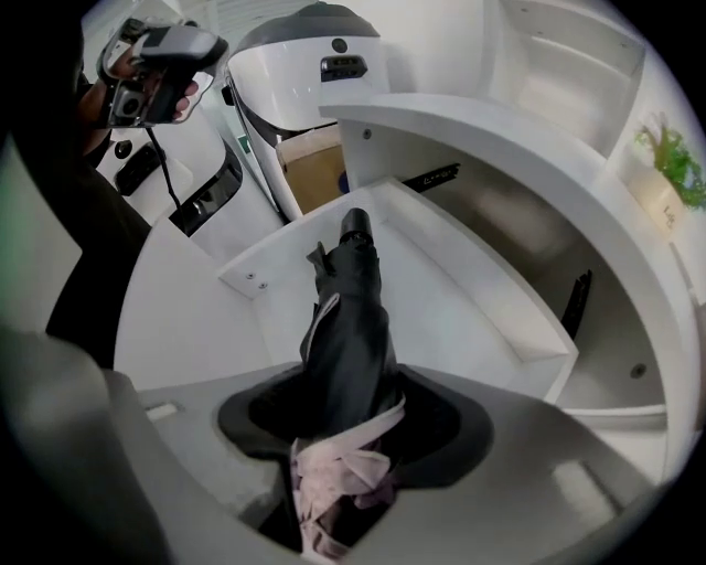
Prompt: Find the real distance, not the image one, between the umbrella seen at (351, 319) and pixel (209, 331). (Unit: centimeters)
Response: around 15.3 centimeters

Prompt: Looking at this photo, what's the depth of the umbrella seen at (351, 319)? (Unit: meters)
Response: around 0.100 meters

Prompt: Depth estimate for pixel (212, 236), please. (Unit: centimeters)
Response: around 49.4 centimeters

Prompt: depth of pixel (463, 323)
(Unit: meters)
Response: around 0.206 meters

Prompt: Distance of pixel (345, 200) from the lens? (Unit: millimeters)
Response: around 233 millimeters

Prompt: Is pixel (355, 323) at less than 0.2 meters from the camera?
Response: yes

